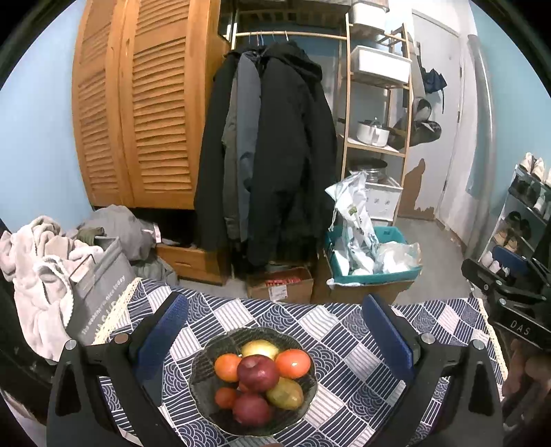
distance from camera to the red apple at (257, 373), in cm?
29.0 centimetres

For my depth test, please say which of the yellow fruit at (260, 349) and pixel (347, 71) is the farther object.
pixel (347, 71)

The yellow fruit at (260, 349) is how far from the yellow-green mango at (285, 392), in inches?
4.0 inches

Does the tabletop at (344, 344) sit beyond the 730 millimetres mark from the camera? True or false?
false

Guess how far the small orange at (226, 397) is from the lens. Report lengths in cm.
29.2 centimetres

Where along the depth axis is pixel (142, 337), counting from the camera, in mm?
66 millimetres

